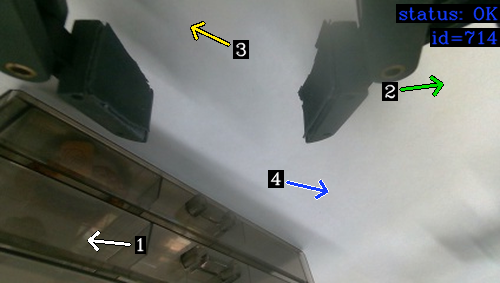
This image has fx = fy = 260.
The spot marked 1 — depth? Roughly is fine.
About 98 mm.
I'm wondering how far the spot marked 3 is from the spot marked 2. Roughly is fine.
About 151 mm.
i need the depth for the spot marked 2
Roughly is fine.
About 157 mm.
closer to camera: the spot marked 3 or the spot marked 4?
The spot marked 3.
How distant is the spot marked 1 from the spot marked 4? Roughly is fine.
About 153 mm.
